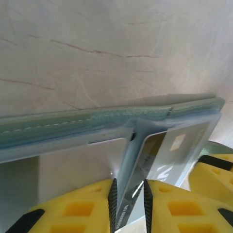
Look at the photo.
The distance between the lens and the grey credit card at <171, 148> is 10.6 centimeters.
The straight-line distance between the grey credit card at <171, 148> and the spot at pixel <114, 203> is 4.3 centimeters.
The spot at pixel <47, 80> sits 6.2 centimeters from the camera.
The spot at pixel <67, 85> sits 6.6 centimeters from the camera.
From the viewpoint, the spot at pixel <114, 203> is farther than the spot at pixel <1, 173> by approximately 2.5 centimeters.
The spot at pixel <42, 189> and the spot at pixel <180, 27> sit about 8.4 centimeters from each other.
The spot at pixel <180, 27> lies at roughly 7.7 centimeters from the camera.
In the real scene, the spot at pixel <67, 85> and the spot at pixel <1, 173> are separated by 3.4 centimeters, point to point.
